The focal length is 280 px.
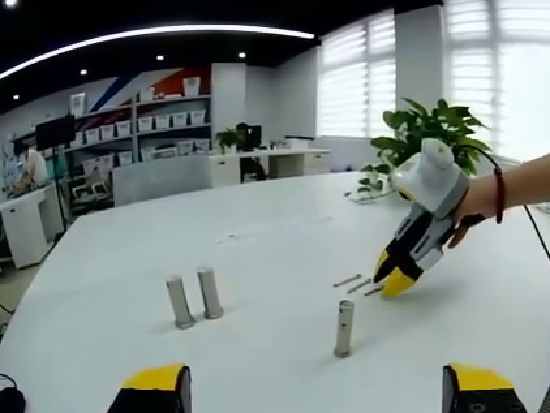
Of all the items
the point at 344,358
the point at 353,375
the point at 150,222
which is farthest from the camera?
the point at 150,222

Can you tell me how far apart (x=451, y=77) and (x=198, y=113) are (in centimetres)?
411.2

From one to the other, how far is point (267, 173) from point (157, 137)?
7.091 ft

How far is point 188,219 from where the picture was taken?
0.731m

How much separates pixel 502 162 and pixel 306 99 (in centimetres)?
335.8

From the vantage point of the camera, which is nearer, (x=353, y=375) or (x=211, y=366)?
(x=353, y=375)

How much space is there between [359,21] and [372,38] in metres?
0.428

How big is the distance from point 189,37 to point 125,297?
5.152 m

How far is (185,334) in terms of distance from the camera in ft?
0.938

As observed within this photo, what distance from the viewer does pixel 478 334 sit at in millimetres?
232

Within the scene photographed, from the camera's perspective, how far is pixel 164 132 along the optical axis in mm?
4613

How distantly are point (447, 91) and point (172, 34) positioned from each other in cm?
425.8

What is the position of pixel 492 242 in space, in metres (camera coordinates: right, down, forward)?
(0.495, 0.066, 0.489)

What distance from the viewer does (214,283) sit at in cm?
31.2

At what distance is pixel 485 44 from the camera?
5.375ft

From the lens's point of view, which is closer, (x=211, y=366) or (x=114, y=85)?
(x=211, y=366)

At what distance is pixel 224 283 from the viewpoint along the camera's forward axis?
39.8 centimetres

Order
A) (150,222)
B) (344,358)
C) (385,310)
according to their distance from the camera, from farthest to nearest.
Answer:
1. (150,222)
2. (385,310)
3. (344,358)

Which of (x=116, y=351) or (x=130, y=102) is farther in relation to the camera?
(x=130, y=102)

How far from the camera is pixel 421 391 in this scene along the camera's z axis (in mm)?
179

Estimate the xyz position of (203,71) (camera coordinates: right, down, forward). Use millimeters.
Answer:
(-1428, -2655, 4807)

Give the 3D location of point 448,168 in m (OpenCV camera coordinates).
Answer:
(0.180, -0.046, 0.249)

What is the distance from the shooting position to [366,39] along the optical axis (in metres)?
3.086
